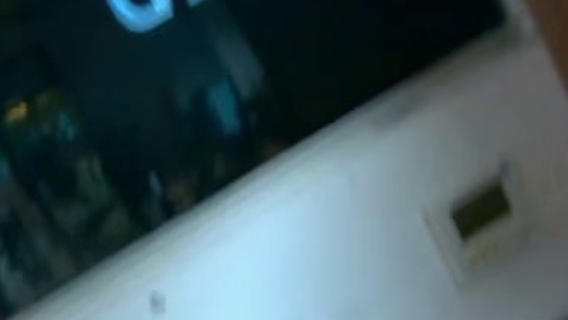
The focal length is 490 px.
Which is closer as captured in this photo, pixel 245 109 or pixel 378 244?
pixel 245 109

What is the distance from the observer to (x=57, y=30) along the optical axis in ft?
1.688

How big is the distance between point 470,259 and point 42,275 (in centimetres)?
54.0

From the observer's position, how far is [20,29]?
0.503 meters

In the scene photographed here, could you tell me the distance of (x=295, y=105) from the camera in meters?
0.593

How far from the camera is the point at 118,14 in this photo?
531mm

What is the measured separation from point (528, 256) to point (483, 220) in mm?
91

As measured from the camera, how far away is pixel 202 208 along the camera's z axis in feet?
1.842

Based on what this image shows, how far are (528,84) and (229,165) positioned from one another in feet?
1.299

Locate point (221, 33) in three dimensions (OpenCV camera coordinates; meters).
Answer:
(-0.073, -0.144, 0.564)

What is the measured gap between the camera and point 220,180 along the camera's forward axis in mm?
573

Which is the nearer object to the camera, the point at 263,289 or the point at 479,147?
the point at 263,289

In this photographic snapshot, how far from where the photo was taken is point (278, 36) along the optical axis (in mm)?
583

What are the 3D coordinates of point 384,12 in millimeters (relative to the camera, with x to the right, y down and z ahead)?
(116, -173, 615)

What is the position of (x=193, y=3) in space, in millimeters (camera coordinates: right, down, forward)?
(-104, -176, 553)

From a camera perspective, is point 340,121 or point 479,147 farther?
point 479,147

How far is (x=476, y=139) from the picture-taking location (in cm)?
65.8

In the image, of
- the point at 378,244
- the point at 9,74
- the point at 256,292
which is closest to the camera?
the point at 9,74

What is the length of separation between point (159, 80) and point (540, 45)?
47.6 cm

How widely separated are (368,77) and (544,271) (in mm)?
368

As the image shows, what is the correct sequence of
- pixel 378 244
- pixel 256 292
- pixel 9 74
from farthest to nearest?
pixel 378 244 > pixel 256 292 > pixel 9 74

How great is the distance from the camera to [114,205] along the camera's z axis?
0.542 m
